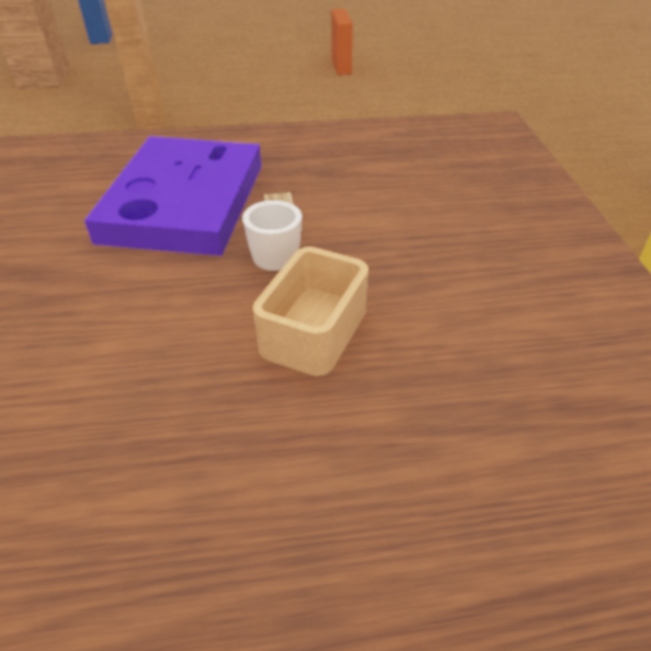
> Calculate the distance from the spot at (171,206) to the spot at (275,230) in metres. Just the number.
0.13
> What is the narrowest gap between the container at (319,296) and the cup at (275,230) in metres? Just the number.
0.03
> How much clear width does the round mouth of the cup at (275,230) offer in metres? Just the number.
0.04
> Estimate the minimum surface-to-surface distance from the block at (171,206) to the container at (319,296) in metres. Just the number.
0.10
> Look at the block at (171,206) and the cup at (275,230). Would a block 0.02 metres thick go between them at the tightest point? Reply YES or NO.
YES.
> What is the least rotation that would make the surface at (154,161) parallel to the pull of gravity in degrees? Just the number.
90
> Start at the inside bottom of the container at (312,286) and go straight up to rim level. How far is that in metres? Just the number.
0.04
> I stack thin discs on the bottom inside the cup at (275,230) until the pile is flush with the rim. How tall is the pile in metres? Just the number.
0.04
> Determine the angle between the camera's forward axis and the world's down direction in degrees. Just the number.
46
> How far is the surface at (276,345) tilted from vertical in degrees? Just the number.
0
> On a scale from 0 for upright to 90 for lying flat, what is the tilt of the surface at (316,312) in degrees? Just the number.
90
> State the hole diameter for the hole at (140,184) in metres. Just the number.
0.03
